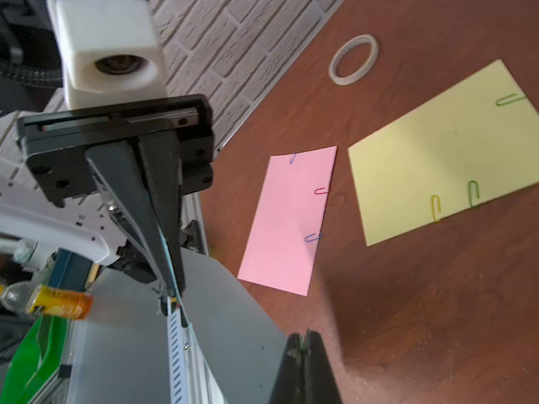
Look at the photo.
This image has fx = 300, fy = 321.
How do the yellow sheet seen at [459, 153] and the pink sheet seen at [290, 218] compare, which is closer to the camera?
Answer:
the yellow sheet
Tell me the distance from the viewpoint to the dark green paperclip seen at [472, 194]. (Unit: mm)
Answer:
around 314 millimeters
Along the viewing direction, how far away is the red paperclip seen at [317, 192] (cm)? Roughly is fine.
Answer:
around 46 centimeters
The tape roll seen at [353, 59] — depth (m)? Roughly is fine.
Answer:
around 0.53 meters
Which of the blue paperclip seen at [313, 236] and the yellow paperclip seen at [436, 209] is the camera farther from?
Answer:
the blue paperclip
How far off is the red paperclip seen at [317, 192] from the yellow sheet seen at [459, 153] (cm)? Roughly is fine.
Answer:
around 20 centimeters
